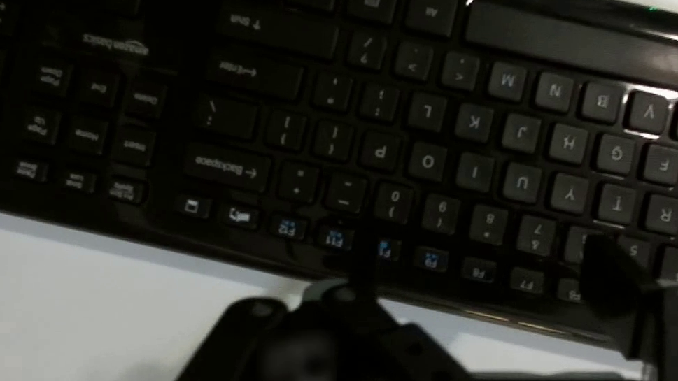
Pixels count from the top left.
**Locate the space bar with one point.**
[604, 47]

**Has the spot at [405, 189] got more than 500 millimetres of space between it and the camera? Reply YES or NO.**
NO

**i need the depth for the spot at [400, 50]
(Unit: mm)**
I'd estimate 202 millimetres.

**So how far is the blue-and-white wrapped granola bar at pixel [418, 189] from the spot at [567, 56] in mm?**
I can't spot any blue-and-white wrapped granola bar.

